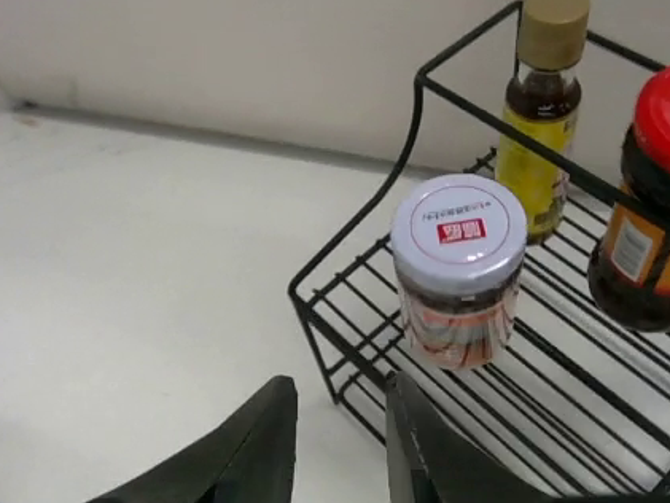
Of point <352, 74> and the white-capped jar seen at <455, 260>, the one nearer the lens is the white-capped jar seen at <455, 260>.
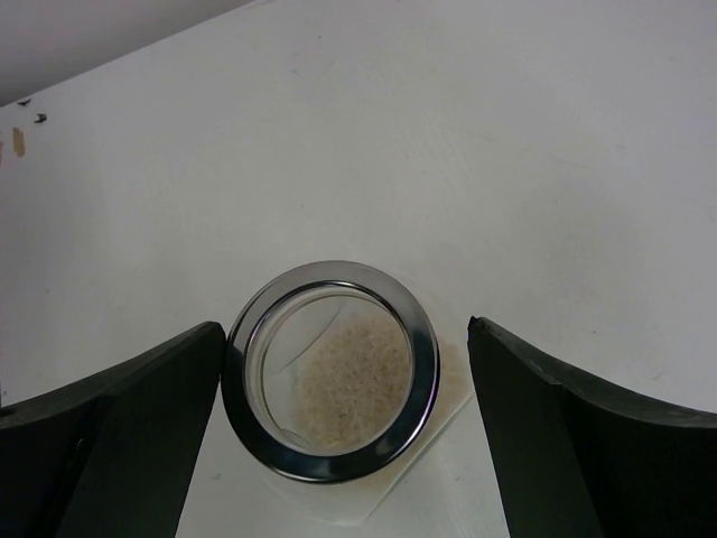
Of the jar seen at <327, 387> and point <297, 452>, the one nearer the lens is point <297, 452>.
